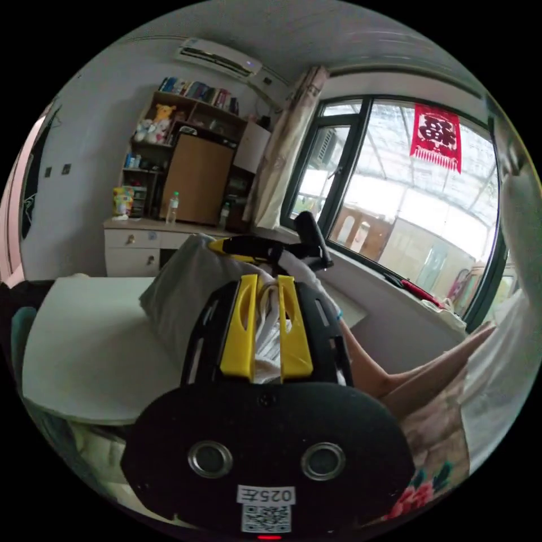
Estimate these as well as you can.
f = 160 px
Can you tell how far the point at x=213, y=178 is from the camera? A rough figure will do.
1.14 meters.
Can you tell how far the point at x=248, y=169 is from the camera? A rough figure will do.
1.27 meters.
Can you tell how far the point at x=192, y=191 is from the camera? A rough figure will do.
1.08 meters.
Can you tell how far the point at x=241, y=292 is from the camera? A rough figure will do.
0.10 meters.
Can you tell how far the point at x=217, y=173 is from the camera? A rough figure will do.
1.14 meters.
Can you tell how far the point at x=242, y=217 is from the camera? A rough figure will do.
1.41 meters.
